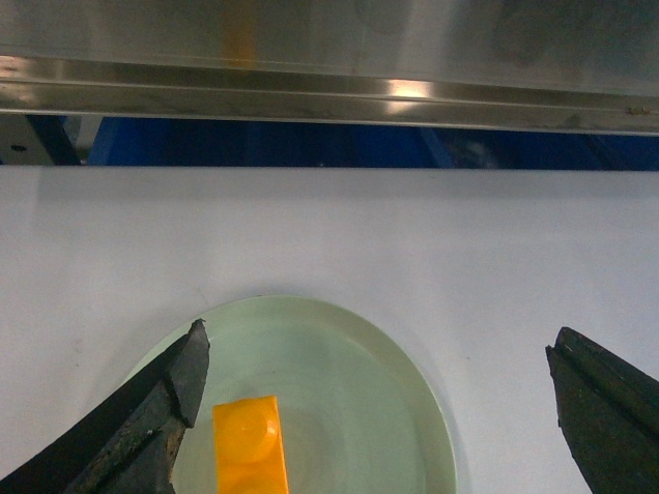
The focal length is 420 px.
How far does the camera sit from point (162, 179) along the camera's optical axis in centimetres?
30.4

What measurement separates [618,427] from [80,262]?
0.919ft

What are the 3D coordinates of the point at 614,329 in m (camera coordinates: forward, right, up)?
(0.303, 0.212, -0.062)

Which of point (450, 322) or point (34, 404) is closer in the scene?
point (34, 404)

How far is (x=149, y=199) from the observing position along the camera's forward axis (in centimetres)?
29.4

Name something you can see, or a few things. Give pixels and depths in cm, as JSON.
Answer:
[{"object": "green plate", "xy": [341, 391], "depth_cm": 24.2}, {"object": "yellow block", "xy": [249, 448], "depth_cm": 16.8}]

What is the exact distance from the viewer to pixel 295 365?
0.245 meters

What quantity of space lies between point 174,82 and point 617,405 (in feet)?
0.773

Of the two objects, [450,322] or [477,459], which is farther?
[450,322]

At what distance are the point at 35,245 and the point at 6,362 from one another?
0.073 meters

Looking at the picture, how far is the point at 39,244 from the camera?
0.866 ft

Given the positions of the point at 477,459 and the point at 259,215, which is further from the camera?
the point at 259,215

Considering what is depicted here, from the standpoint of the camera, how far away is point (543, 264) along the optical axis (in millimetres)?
324

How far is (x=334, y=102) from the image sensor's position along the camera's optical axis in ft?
0.812

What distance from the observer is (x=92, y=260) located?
0.263 metres

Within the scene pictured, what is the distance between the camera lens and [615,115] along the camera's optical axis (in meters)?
0.298

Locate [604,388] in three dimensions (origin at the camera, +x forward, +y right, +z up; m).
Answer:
(0.081, 0.055, -0.028)

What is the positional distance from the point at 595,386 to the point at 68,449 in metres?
0.097
